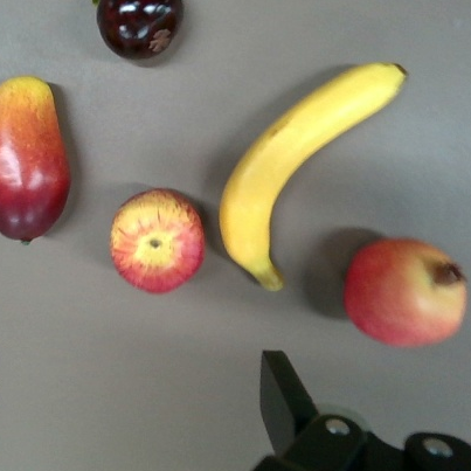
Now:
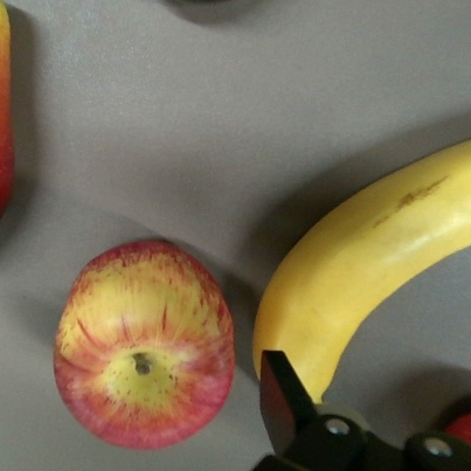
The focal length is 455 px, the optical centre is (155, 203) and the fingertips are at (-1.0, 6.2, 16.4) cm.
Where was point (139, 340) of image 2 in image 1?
[149, 230]
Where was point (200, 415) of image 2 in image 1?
[189, 263]
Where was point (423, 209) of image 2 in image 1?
[284, 136]
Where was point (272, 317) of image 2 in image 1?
[224, 214]
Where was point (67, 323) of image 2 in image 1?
[113, 232]
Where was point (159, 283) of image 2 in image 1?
[153, 201]
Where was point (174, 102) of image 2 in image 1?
[146, 112]
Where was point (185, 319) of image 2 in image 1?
[169, 215]
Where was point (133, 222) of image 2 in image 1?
[139, 184]
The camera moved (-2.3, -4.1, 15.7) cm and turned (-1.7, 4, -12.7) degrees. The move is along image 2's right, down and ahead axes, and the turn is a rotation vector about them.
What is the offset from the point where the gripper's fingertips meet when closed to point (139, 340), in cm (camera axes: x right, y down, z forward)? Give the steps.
Match in image 1: (149, 230)
Lens distortion: small
With the camera's turn undone = (149, 230) rotated by (1.7, -4, 12.7) degrees = (113, 211)
Parallax in y = 211 - 340 = -129 px
Pixels from centre = 211 - 203 = 8 px
Depth = (focal length × move down - pixels from centre × move ahead) / parallax = (455 × (-4.1) - 8 × 15.7) / (-129) = (-1865.5 - 125.6) / (-129) = -1991.1 / (-129) = 15.4 cm
Right of the camera = (x - centre x) × depth / focal length = (139 - 155) × 15.4 / 455 = -0.5 cm
Down from the camera = (y - centre y) × depth / focal length = (340 - 203) × 15.4 / 455 = 4.6 cm
From the fingertips = (right, down, depth) - fingertips = (-0.5, 4.6, 15.4) - (-1.0, 6.2, 16.4) = (0.5, -1.6, -1.0) cm
Would the fingertips close on that exact spot? maybe
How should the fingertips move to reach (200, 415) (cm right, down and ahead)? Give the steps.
Match in image 1: (189, 263)
Lens distortion: small
With the camera's turn undone = (189, 263) rotated by (1.7, -4, 12.7) degrees = (145, 252)
Parallax in y = 252 - 415 = -163 px
Pixels from centre = 252 - 203 = 49 px
Depth = (focal length × move down - pixels from centre × move ahead) / parallax = (455 × (-4.1) - 49 × 15.7) / (-163) = (-1865.5 - 769.3) / (-163) = -2634.8 / (-163) = 16.2 cm
Right of the camera = (x - centre x) × depth / focal length = (200 - 155) × 16.2 / 455 = 1.6 cm
Down from the camera = (y - centre y) × depth / focal length = (415 - 203) × 16.2 / 455 = 7.5 cm
From the fingertips = (right, down, depth) - fingertips = (1.6, 7.5, 16.2) - (-1.0, 6.2, 16.4) = (2.6, 1.3, -0.2) cm
Would the fingertips close on that exact spot? maybe
